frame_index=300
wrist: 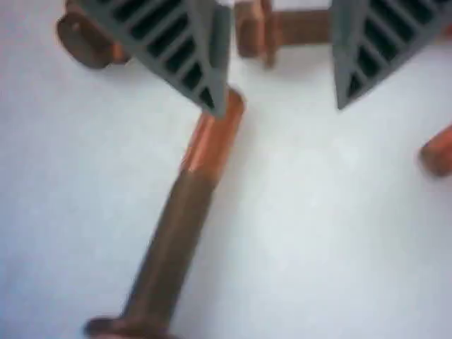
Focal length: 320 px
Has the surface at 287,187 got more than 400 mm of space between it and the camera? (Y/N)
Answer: N
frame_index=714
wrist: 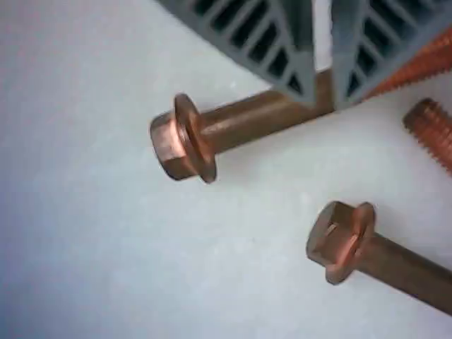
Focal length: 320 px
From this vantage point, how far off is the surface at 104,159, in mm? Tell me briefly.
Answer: Its depth is about 164 mm.
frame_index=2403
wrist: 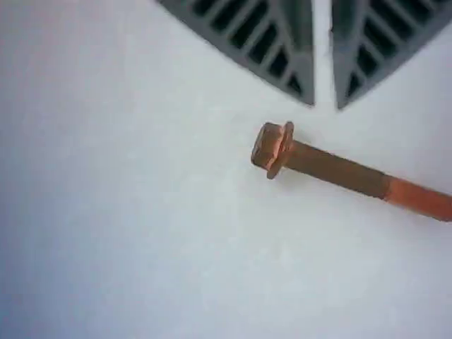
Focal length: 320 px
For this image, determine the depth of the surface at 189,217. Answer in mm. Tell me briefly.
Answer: I'd estimate 242 mm.
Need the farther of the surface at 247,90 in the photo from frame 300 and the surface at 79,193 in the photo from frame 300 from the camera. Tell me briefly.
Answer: The surface at 79,193 in the photo from frame 300 is further away.
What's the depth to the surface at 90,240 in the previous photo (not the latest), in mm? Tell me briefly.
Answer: The surface at 90,240 in the previous photo (not the latest) sits about 154 mm away.
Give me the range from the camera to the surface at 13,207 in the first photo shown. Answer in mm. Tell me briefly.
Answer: Approximately 180 mm.
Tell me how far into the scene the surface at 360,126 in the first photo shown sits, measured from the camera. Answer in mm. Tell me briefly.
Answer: 162 mm.
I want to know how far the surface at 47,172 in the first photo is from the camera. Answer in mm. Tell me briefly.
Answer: Depth: 170 mm.
